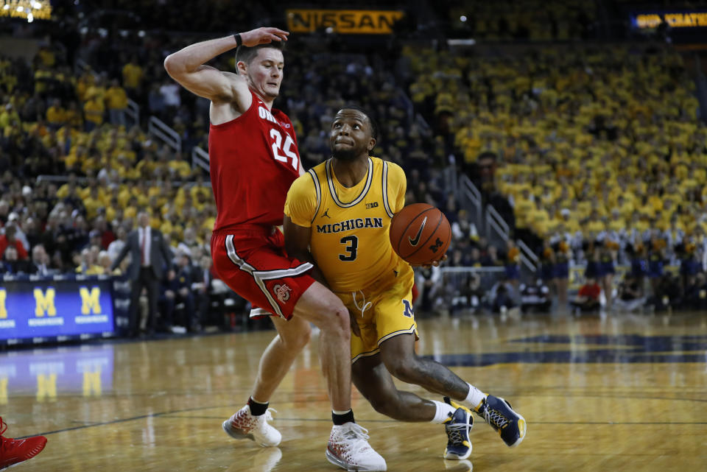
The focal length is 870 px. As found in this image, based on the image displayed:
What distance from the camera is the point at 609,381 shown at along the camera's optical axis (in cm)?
679

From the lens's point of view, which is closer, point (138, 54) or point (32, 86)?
point (32, 86)

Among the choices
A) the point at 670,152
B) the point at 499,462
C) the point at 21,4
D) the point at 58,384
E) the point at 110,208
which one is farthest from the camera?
the point at 670,152

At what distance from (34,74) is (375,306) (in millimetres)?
15189

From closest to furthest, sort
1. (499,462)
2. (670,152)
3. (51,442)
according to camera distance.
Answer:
(499,462)
(51,442)
(670,152)

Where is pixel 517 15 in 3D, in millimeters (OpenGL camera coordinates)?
(5282, 7098, -27922)

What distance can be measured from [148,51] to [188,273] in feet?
27.9

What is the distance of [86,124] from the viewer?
17.6 metres

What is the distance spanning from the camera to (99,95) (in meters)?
18.0

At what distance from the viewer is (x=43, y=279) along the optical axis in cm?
1220

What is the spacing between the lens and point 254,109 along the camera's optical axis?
15.4 ft

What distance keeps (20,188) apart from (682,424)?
468 inches

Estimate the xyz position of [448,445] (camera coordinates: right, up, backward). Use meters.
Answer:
(0.47, -1.03, -4.29)

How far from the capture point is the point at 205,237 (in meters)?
15.5

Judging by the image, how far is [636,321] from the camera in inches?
572

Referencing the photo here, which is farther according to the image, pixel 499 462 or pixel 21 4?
pixel 21 4

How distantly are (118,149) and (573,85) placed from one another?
1395 cm

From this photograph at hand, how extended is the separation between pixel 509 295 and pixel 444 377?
46.2ft

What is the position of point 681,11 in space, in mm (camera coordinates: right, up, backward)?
(10765, 7370, -28422)

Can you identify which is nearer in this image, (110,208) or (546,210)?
(110,208)

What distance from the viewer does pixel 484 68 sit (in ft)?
83.3

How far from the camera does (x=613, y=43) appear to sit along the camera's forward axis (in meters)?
26.9

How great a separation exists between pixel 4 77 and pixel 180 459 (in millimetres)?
15142
